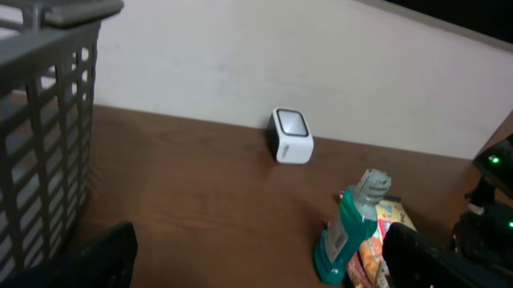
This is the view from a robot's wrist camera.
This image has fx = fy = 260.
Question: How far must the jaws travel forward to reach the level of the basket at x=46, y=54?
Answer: 9.4 cm

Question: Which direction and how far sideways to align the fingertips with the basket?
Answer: Left by 12.9 cm

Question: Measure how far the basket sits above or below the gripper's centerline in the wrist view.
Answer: Up by 5.2 cm

